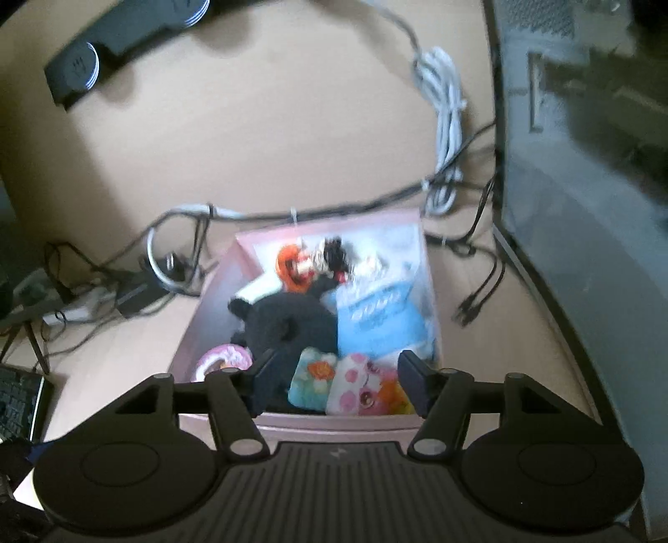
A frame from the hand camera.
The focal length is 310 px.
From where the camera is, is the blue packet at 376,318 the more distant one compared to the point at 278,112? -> no
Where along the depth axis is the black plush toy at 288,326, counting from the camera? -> about 8.3 inches
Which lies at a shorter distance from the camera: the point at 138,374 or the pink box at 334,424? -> the pink box at 334,424
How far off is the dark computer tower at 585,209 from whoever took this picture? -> about 5.9 inches
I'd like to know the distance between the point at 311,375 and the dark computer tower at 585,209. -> about 8.1 inches
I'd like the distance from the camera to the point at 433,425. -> about 2.5 inches
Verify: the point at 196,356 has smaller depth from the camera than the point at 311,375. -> no
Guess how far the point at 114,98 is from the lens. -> about 10.1 inches
